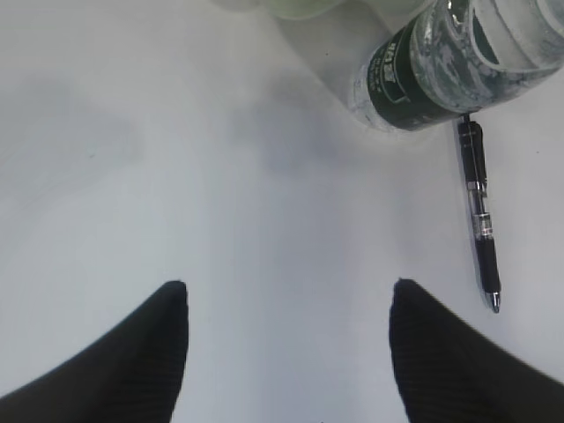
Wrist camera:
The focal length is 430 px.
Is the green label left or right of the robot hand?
right
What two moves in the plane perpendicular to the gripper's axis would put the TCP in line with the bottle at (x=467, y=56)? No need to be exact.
right: 8 cm, up: 6 cm
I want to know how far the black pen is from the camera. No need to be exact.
31 cm
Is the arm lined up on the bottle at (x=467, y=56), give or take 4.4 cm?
nope
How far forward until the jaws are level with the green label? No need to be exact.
15 cm
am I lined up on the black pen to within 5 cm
nope
